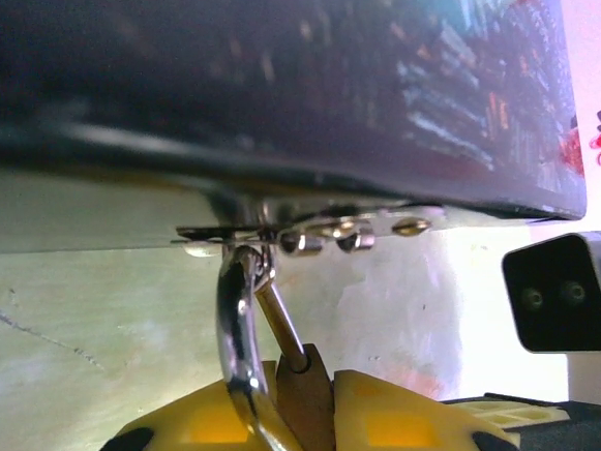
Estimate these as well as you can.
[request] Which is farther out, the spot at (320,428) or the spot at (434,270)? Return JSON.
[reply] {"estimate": "spot at (434,270)"}
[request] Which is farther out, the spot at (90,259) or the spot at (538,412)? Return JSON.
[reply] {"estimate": "spot at (538,412)"}
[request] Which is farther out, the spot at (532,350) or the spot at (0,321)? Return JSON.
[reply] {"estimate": "spot at (532,350)"}
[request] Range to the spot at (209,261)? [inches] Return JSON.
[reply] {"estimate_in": 5.0}
